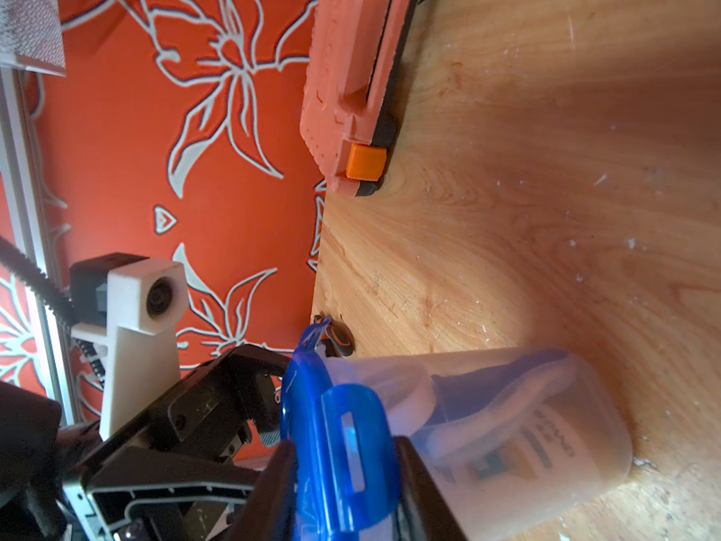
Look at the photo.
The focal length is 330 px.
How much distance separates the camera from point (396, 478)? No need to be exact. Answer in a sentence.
Point (396, 478) appears at a camera distance of 3 inches.
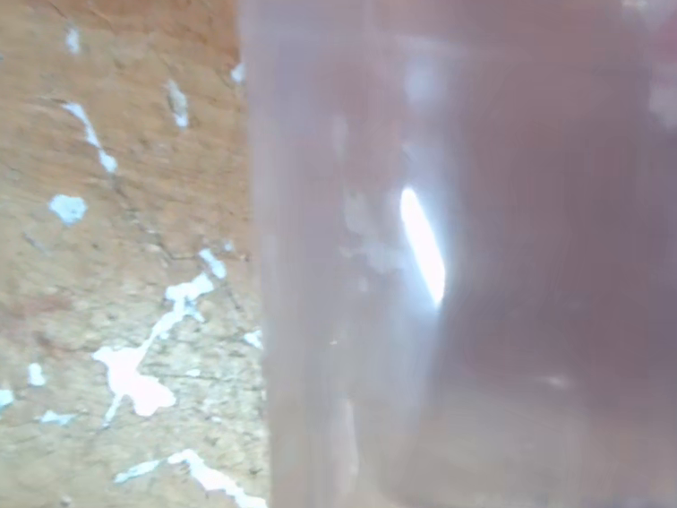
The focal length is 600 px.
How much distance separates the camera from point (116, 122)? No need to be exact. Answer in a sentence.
Point (116, 122) appears at a camera distance of 5 inches.
